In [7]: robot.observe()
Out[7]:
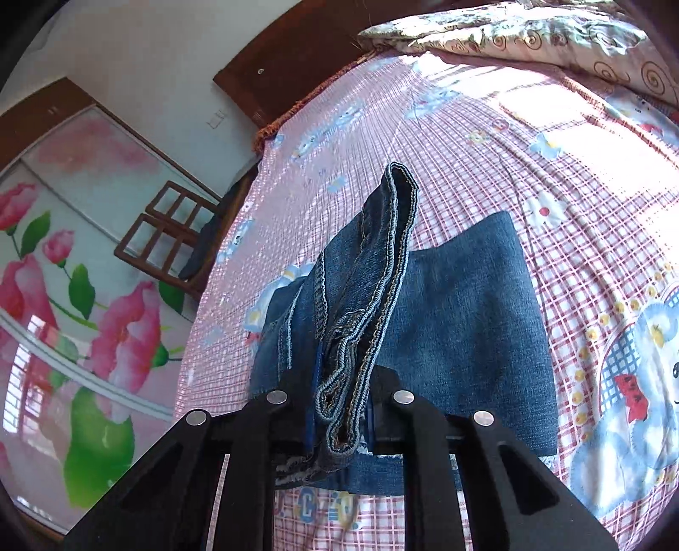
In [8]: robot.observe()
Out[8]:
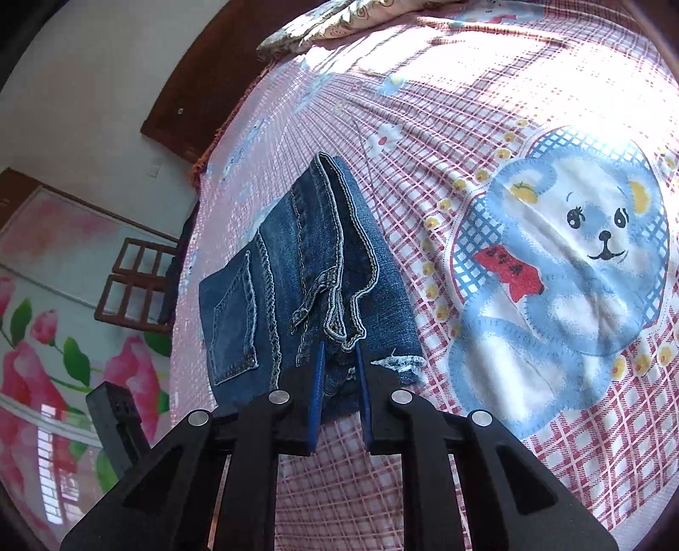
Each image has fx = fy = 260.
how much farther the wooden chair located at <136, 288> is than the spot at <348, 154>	95.3 cm.
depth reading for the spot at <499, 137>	13.4 cm.
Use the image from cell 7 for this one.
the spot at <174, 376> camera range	118.2 cm.
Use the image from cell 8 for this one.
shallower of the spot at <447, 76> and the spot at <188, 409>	The spot at <447, 76>.
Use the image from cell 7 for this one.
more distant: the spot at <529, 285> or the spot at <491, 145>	The spot at <491, 145>.
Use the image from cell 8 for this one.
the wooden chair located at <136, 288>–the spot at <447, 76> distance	169.7 cm.
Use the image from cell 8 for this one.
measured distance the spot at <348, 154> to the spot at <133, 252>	181.0 cm.
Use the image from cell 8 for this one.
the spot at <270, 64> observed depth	89.9 cm.
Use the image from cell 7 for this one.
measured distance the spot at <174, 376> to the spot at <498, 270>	154.8 cm.
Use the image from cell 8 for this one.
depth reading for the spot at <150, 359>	123.8 cm.
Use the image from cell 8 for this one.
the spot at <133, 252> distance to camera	137.4 cm.
